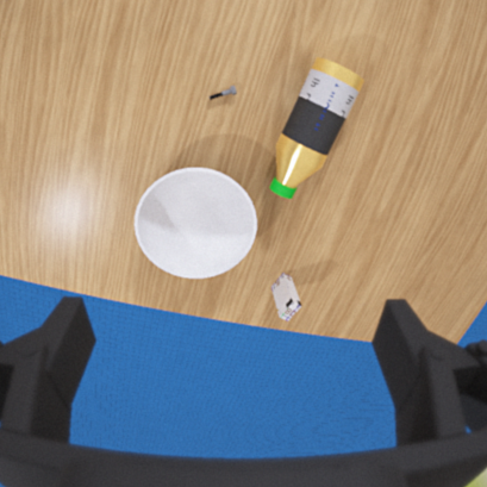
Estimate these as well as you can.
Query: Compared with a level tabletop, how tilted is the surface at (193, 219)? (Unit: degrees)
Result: 0
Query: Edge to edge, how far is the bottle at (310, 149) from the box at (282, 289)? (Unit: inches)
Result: 5.0
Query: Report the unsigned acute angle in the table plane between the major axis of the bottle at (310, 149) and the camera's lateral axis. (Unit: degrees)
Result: 67
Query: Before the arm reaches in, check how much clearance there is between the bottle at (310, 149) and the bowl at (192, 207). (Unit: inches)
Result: 1.1
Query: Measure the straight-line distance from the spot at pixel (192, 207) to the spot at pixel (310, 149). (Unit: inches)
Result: 6.5
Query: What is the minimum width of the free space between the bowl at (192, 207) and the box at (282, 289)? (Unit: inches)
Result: 3.3
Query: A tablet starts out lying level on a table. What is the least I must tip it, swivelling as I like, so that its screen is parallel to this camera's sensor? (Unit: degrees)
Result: 30
